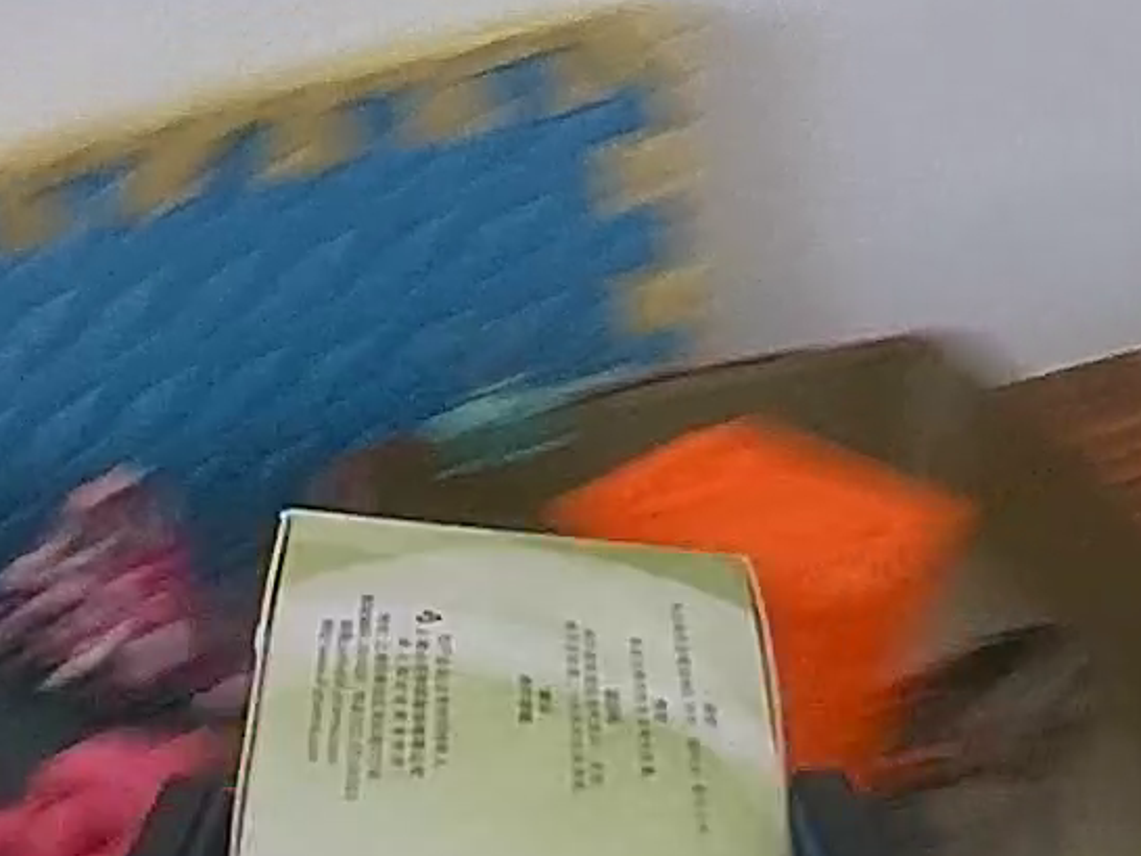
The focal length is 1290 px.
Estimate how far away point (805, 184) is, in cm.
45.8
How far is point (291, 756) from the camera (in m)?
0.108
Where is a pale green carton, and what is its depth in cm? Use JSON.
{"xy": [506, 798], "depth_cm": 10.8}
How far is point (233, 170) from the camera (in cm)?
38.6
